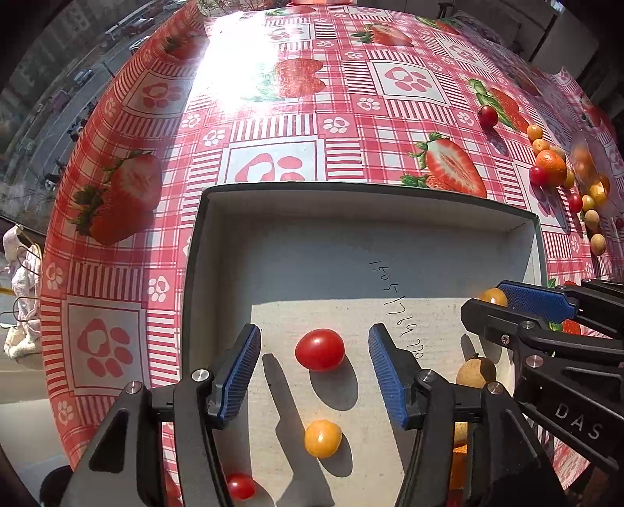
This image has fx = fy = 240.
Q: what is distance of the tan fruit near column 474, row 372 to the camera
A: 103 mm
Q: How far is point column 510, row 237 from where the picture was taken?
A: 129 mm
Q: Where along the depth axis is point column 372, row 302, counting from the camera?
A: 129 mm
